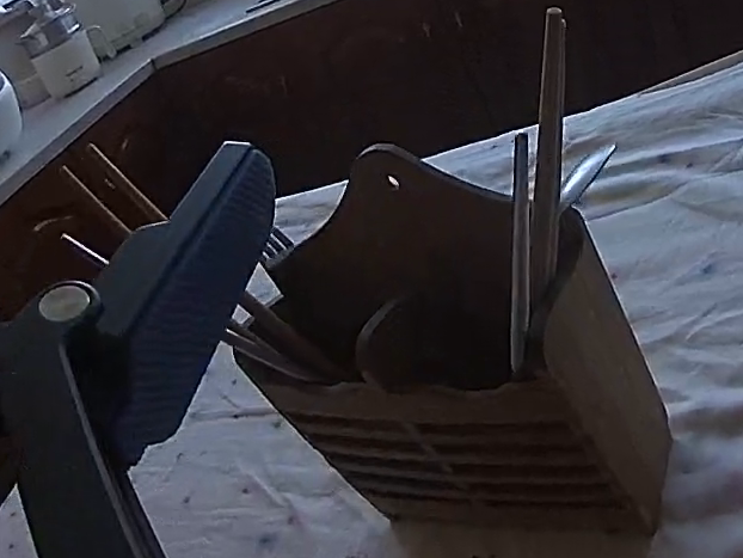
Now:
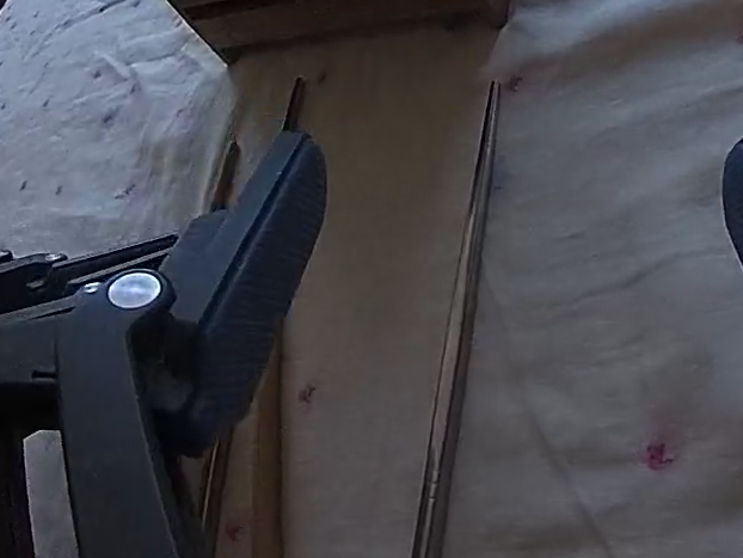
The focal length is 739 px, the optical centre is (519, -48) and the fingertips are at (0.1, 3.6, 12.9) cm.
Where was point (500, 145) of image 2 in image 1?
out of view
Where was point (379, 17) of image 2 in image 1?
[547, 523]
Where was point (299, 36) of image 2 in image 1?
[467, 520]
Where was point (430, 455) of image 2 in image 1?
out of view
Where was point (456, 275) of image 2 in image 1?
out of view
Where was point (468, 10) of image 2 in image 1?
[628, 526]
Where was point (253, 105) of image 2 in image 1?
out of view
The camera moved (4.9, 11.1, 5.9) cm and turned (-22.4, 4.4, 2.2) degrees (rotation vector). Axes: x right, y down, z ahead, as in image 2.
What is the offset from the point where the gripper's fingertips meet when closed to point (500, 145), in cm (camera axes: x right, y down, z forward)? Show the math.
In image 1: out of view, so can't triangulate
Depth by eye ≈ 21.5 cm
Right of the camera ≈ -0.6 cm
Down from the camera ≈ 5.8 cm
From the fingertips = (right, down, depth) - fingertips = (-0.6, 5.8, 21.5) - (0.1, 3.6, 12.9) = (-0.7, 2.2, 8.6) cm
Is that point where the fingertips would close? no
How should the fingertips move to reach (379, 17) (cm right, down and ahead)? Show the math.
In image 1: (547, 523)
Lens distortion: too large to triangulate
Depth by eye ≈ 26.9 cm
Right of the camera = (x - centre x) · depth / focal length = (379 - 519) · 26.9 / 739 = -5.1 cm
Down from the camera = (y - centre y) · depth / focal length = (17 - (-48)) · 26.9 / 739 = 2.4 cm
From the fingertips = (right, down, depth) - fingertips = (-5.1, 2.4, 26.9) - (0.1, 3.6, 12.9) = (-5.2, -1.2, 14.0) cm
Is that point where the fingertips would close? no
